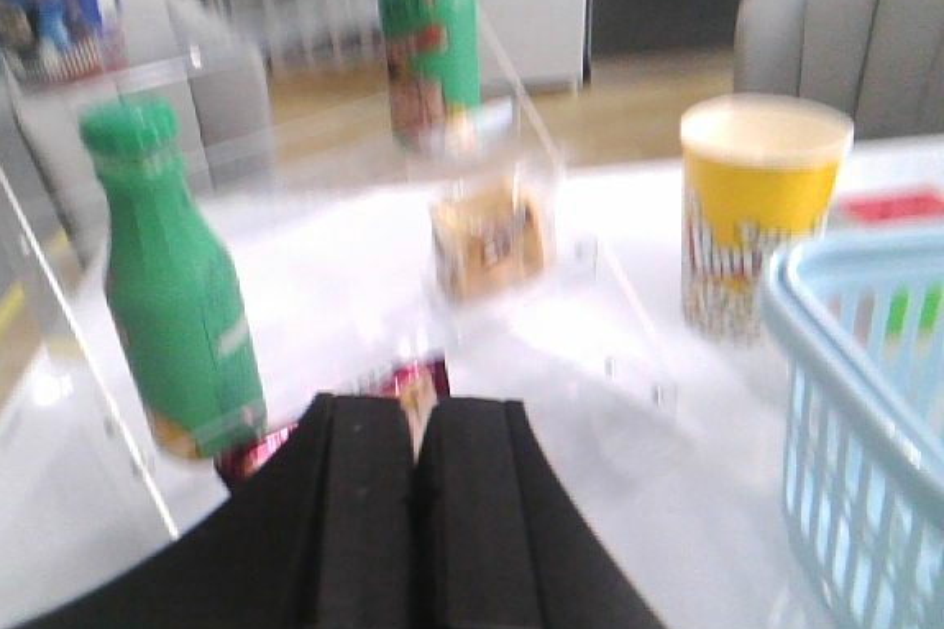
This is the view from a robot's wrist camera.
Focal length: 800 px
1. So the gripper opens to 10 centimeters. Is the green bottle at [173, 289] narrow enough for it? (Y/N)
Y
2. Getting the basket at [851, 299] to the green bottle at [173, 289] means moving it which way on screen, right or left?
left
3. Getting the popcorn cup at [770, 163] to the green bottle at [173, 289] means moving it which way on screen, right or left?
left
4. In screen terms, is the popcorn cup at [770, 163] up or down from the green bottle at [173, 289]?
up
